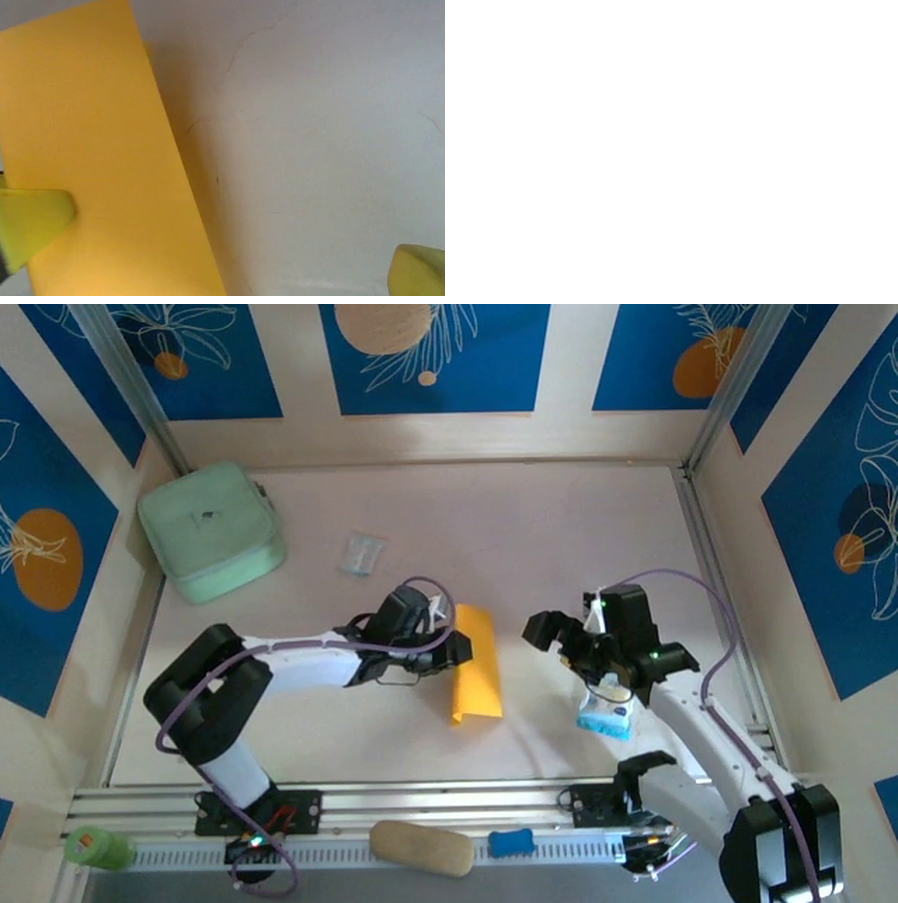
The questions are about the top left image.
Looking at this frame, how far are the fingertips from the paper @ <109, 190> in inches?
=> approximately 4.2 in
